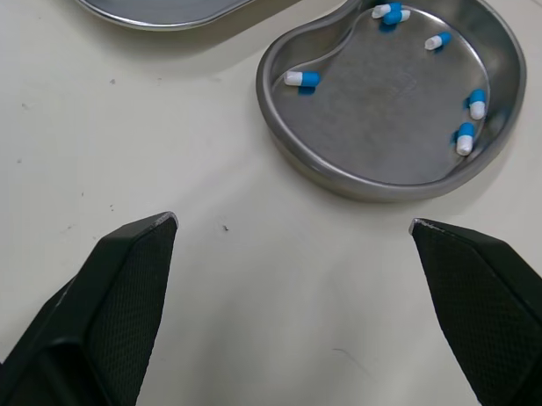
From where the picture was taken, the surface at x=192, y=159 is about 6 inches away.
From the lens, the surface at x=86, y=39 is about 7 inches away.
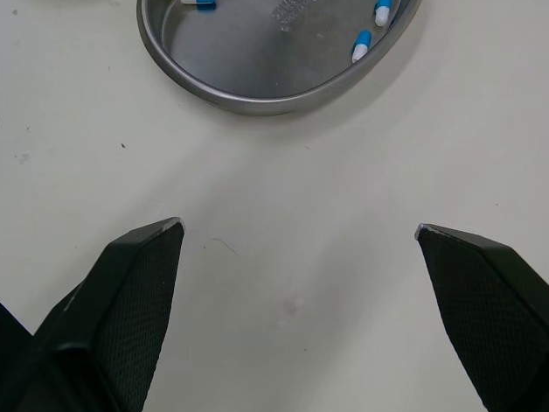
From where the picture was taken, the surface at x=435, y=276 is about 4 inches away.
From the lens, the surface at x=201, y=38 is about 7 inches away.
